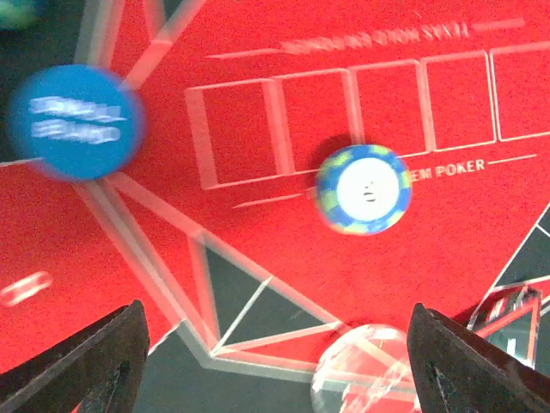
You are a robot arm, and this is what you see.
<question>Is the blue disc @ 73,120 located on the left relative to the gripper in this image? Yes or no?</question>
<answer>yes</answer>
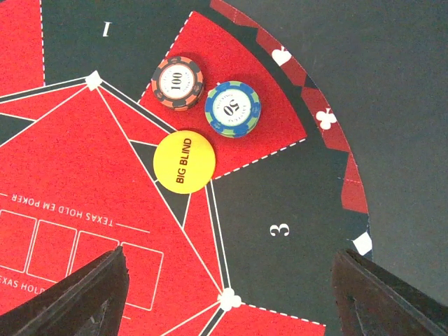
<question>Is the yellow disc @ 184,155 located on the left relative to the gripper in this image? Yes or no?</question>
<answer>yes</answer>
